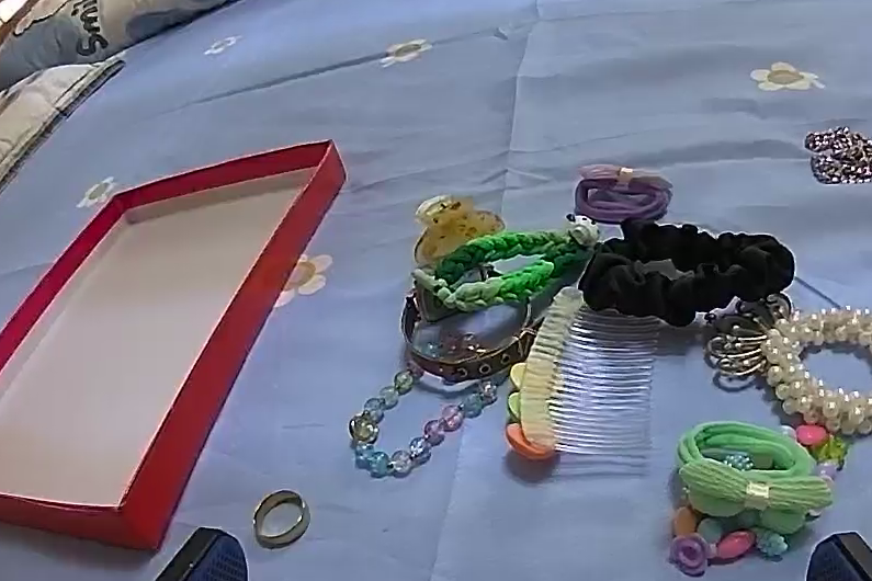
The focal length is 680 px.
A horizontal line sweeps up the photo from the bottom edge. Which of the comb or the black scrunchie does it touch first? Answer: the comb
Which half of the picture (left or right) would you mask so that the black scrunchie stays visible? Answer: left
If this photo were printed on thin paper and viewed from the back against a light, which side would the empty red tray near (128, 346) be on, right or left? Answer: right
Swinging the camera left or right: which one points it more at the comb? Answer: right
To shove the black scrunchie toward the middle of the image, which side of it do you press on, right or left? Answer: right
